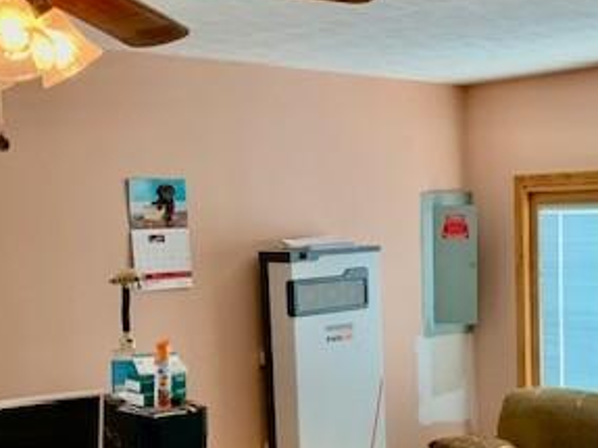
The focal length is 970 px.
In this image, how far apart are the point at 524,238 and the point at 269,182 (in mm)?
1512

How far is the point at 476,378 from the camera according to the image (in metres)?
5.41

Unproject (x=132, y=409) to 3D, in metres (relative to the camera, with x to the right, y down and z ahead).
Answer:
(-0.59, 0.66, 3.46)

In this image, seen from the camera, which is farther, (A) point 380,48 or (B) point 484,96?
(B) point 484,96

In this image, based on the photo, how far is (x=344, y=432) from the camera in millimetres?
4372

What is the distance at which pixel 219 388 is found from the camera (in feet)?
14.1

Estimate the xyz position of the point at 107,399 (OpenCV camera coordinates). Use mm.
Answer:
(-691, 637, 3546)

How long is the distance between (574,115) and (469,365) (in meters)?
1.50

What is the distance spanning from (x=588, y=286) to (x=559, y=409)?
72 cm

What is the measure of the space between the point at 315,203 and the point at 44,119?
1382 mm

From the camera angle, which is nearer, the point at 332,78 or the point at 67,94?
the point at 67,94

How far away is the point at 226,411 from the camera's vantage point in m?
4.33

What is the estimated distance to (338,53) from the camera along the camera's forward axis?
13.7ft

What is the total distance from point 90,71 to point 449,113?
2130 mm

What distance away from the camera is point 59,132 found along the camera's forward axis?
389cm

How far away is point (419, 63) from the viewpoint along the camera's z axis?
14.7ft

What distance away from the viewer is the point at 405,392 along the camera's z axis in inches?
199

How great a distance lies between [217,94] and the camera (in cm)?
435

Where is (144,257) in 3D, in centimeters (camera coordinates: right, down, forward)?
(-63, 14, 408)

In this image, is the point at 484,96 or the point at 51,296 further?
the point at 484,96

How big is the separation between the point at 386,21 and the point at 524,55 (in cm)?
108
